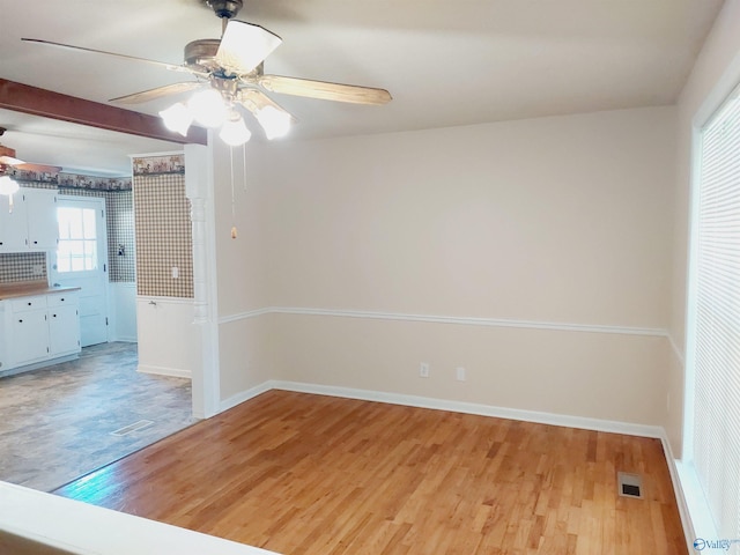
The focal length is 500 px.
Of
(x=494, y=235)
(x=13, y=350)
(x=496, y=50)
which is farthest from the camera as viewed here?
(x=13, y=350)

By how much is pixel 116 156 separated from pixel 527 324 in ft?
15.9

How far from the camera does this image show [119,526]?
891 mm

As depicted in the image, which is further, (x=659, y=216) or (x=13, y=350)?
(x=13, y=350)

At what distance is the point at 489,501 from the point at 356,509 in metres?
0.80

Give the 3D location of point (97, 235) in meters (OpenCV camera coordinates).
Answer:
(-4.08, -0.63, 7.55)

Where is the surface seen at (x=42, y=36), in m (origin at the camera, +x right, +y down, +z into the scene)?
(-1.51, -1.11, 2.33)

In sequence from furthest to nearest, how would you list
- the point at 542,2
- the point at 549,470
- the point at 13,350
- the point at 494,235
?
the point at 13,350 → the point at 494,235 → the point at 549,470 → the point at 542,2

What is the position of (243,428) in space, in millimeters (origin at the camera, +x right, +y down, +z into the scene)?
(-1054, 1257, 4191)

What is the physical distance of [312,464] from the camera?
354cm

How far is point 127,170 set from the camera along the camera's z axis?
276 inches

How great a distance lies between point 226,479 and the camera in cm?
331

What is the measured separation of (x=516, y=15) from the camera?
2119 mm

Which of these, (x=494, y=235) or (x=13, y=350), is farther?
(x=13, y=350)

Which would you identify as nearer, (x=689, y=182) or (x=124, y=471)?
(x=689, y=182)

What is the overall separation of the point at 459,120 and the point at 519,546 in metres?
3.09

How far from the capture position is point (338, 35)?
7.58ft

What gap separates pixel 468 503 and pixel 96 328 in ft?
21.3

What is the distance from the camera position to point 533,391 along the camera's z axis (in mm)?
4266

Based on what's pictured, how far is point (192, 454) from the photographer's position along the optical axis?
12.1 feet

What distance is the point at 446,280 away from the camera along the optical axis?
452 cm

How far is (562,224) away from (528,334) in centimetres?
95

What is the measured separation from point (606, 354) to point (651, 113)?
186 centimetres
